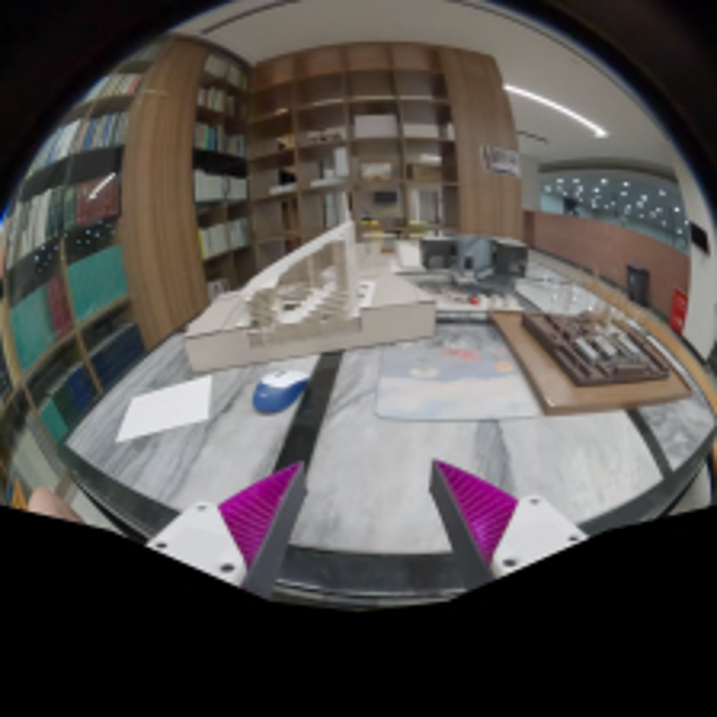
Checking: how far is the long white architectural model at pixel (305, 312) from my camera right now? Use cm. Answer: 55.5 centimeters
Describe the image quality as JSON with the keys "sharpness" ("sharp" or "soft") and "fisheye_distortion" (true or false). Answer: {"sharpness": "soft", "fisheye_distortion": true}
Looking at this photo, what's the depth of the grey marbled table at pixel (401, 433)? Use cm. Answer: 36.4 centimeters
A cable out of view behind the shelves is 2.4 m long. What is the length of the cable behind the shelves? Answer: The cable is 2.4 m long.
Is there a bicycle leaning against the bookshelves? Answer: No, there isn't.
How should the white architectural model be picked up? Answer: Gently, supporting it from its base.
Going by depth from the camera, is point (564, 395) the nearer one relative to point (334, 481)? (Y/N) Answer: N
